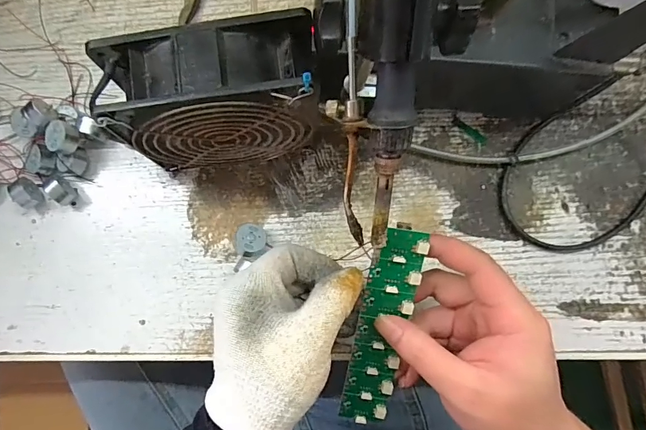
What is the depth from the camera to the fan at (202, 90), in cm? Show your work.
Edges: (88, 106), (312, 78)
Actual span across the line of sight: about 14.8 cm
Span in pixels = sqrt((312 - 88)^2 + (106 - 78)^2) = 226 px
Focal length: about 390 px
Distance from the camera = focal length * actual span / span in pixels = 390 * 14.8 / 226 = 25.5 cm
